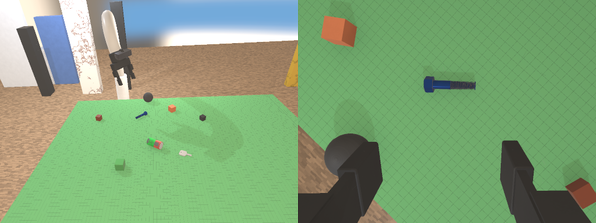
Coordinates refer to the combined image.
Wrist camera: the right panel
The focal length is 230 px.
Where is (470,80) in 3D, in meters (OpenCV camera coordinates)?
(0.032, -0.042, 0.310)

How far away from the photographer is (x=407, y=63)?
1.056 feet

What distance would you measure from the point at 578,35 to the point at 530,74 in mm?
77

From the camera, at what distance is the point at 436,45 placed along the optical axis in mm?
316

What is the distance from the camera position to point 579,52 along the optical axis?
29.0 centimetres

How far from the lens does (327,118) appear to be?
1.108ft

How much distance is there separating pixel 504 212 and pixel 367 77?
26.5 centimetres

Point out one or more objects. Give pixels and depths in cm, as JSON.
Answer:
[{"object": "block", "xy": [338, 31], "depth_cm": 30.5}, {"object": "cube", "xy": [582, 193], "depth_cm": 26.6}, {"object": "bolt", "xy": [445, 84], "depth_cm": 29.9}, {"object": "ball", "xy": [341, 150], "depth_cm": 27.6}]

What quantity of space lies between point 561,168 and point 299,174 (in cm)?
138.6

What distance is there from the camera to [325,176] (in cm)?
125.1

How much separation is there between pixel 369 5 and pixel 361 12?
0.049 feet

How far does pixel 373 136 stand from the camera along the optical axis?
32.8 cm

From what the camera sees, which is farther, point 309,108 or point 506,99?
point 309,108

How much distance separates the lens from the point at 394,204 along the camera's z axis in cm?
32.3

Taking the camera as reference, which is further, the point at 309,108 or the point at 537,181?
the point at 309,108

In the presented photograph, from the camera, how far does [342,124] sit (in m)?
0.34

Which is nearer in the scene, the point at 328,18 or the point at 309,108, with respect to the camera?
the point at 328,18

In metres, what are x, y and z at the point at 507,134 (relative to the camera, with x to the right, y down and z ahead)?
(0.081, 0.030, 0.302)
